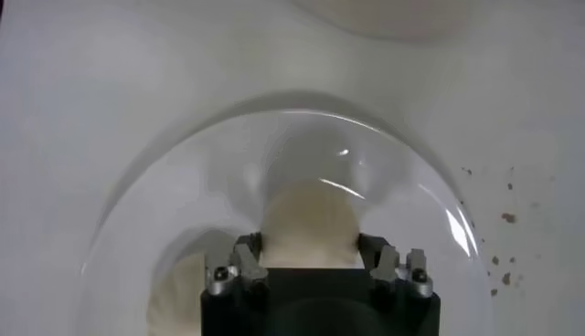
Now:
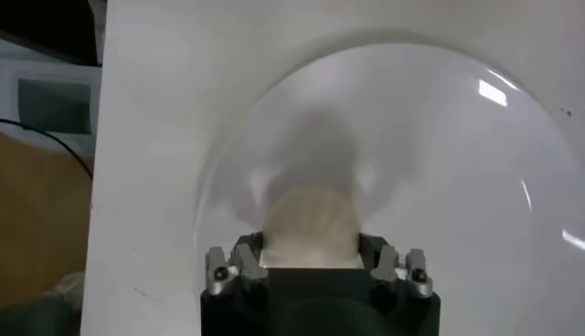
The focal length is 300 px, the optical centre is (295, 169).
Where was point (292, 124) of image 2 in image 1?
[189, 187]
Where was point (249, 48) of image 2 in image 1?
[152, 106]
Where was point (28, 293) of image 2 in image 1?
out of view
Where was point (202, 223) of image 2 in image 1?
[86, 293]
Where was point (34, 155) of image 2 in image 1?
out of view
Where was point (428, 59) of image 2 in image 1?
[327, 123]
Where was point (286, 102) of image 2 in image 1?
[182, 165]
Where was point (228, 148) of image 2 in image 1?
[118, 213]
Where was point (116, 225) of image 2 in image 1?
out of view
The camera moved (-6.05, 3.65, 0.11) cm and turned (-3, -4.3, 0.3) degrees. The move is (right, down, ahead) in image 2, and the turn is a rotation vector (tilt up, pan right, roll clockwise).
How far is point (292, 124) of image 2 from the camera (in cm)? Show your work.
In image 1: (189, 187)
Lens distortion: small
Without the rotation = (189, 187) rotated by (3, 4.3, -0.3) degrees = (214, 172)
Disparity in x = 214 - 292 = -78 px
Pixels from centre = 214 - 295 = -81 px
Depth = (focal length * move right - pixels from centre * move ahead) / disparity = (300 * (-6.05) - (-81) * 0.11) / (-78) = (-1815 - (-8.91)) / (-78) = -1806.09 / (-78) = 23.2 cm
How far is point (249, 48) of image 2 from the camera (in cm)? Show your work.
In image 1: (152, 106)
Lens distortion: small
Without the rotation = (152, 106) rotated by (3, 4.3, -0.3) degrees = (177, 92)
Disparity in x = 177 - 249 = -72 px
Pixels from centre = 177 - 295 = -118 px
Depth = (focal length * move right - pixels from centre * move ahead) / disparity = (300 * (-6.05) - (-118) * 0.11) / (-72) = (-1815 - (-12.98)) / (-72) = -1802.02 / (-72) = 25.0 cm
